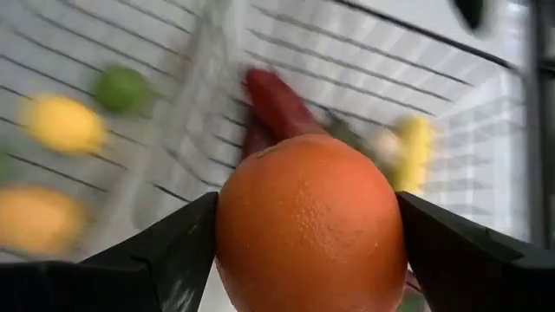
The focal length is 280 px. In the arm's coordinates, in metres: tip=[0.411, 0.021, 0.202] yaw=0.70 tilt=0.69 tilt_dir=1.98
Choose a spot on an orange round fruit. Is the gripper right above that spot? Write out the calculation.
Orange round fruit: pixel (310, 227)
Spot straight below the gripper: (307, 205)
Gap right in the picture ~ -0.010 m
Gap up in the picture ~ -0.010 m
Picture right, in the arm's axes = (cos(yaw), sin(yaw)) = (cos(0.70), sin(0.70)) = (0.765, 0.644)
Picture up, in the arm's axes = (-sin(yaw), cos(yaw)) = (-0.644, 0.765)
Move = gap right * picture right + gap up * picture up = -0.010 * (0.765, 0.644) + (-0.010) * (-0.644, 0.765) = (-0.001, -0.014) m
Goal = tip + move = (0.411, 0.021) + (-0.001, -0.014) = (0.410, 0.007) m
Distance to move = sqrt((-0.001)**2 + (-0.014)**2) = 0.014 m
Lined up (within 0.02 m)? 0.014 < 0.02, so yes
